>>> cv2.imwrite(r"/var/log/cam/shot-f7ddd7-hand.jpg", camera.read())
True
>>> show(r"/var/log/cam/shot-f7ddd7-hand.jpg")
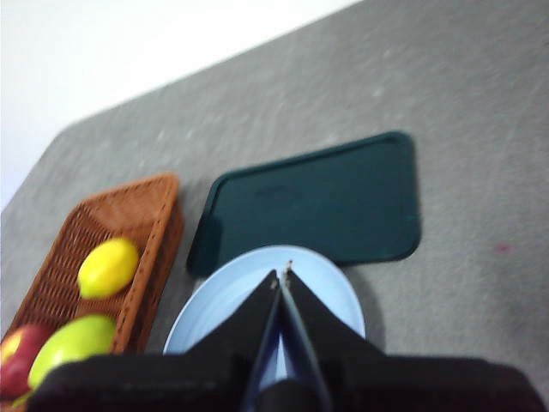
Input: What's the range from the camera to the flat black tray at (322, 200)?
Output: Roughly 41.9 cm.
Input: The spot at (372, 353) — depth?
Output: The depth is 7.9 cm.
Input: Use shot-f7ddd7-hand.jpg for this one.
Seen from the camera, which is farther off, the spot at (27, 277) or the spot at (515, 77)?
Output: The spot at (27, 277).
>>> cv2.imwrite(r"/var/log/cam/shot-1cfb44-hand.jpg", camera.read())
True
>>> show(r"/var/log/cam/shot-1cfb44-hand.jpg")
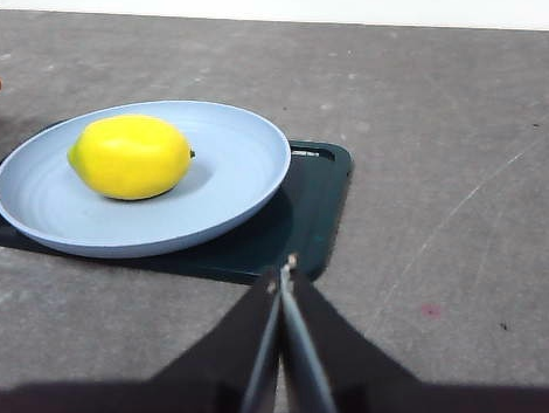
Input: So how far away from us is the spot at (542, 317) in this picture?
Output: That's 28.2 cm.
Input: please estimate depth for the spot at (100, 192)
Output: Its depth is about 35.3 cm.
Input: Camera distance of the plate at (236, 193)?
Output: 36.4 cm.
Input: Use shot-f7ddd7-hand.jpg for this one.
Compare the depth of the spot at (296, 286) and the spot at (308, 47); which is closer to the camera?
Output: The spot at (296, 286) is the nearer one.
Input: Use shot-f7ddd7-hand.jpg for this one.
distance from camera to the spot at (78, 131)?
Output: Close to 92.8 cm.
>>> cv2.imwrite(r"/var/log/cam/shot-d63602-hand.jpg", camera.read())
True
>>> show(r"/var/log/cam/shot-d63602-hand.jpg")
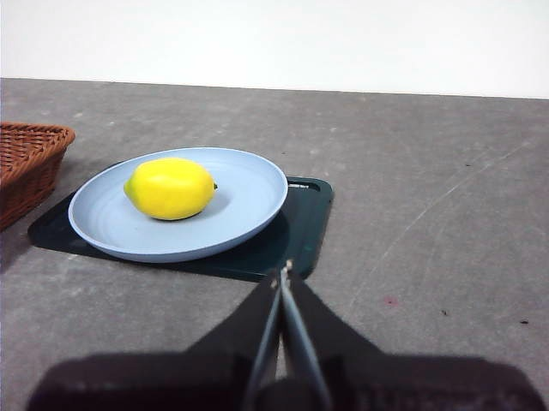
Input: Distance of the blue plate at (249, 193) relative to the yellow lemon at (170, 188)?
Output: approx 8.8 cm
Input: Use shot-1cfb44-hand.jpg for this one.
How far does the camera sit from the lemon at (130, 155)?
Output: 33.4 cm, roughly.
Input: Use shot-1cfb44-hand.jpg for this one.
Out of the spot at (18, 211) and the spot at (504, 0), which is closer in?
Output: I'd say the spot at (18, 211).
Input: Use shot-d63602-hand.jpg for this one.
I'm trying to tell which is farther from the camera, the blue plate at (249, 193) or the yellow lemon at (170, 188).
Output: The blue plate is deeper.
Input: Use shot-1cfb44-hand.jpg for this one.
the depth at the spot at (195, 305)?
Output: 29.6 cm from the camera.
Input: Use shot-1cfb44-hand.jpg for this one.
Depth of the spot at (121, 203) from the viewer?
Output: Estimated at 36.4 cm.
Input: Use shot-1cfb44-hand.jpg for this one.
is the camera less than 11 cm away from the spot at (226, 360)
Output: yes
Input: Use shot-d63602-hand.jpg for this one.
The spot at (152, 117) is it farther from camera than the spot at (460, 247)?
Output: yes
